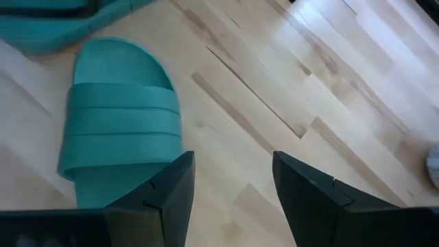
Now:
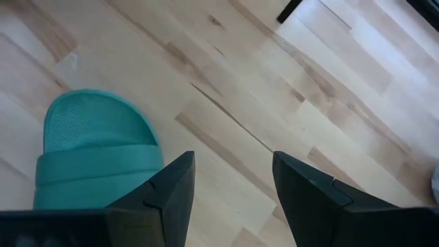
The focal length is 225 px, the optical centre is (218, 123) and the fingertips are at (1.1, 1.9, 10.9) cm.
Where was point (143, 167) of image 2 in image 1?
[160, 106]
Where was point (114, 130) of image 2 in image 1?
[136, 75]
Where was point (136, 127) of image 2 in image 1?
[156, 74]
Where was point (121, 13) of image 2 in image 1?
out of view
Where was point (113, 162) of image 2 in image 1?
[135, 97]
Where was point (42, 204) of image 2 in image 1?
[73, 127]
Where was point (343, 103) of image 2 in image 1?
[346, 80]
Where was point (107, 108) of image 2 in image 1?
[131, 56]
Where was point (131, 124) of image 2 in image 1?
[151, 71]
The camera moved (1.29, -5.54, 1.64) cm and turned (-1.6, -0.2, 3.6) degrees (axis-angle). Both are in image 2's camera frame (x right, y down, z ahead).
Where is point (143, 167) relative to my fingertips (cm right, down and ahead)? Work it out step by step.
Same point in image 1: (160, 106)
Lens distortion: small
With the camera's turn undone = (160, 106) rotated by (1.6, 0.2, -3.6) degrees = (160, 103)
Disparity in y = 103 - 167 = -64 px
Pixels from centre = 103 - 123 = -20 px
Depth = (focal length * move down - pixels from centre * move ahead) / disparity = (225 * (-5.54) - (-20) * 1.64) / (-64) = (-1246.5 - (-32.8)) / (-64) = -1213.7 / (-64) = 19.0 cm
Right of the camera = (x - centre x) * depth / focal length = (143 - 218) * 19.0 / 225 = -6.3 cm
Down from the camera = (y - centre y) * depth / focal length = (167 - 123) * 19.0 / 225 = 3.7 cm
From the fingertips = (right, down, depth) - fingertips = (-6.3, 3.7, 19.0) - (1.1, 1.9, 10.9) = (-7.4, 1.8, 8.1) cm
If I closed now, would that point be between the fingertips? no
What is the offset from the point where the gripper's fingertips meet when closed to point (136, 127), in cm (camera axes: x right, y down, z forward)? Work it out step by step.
Same point in image 1: (156, 74)
Lens distortion: small
With the camera's turn undone = (156, 74) rotated by (1.6, 0.2, -3.6) degrees = (153, 71)
Disparity in y = 71 - 127 = -56 px
Pixels from centre = 71 - 123 = -52 px
Depth = (focal length * move down - pixels from centre * move ahead) / disparity = (225 * (-5.54) - (-52) * 1.64) / (-56) = (-1246.5 - (-85.28)) / (-56) = -1161.22 / (-56) = 20.7 cm
Right of the camera = (x - centre x) * depth / focal length = (136 - 218) * 20.7 / 225 = -7.5 cm
Down from the camera = (y - centre y) * depth / focal length = (127 - 123) * 20.7 / 225 = 0.4 cm
From the fingertips = (right, down, depth) - fingertips = (-7.5, 0.4, 20.7) - (1.1, 1.9, 10.9) = (-8.6, -1.5, 9.8) cm
If I closed now, would that point be between the fingertips? no
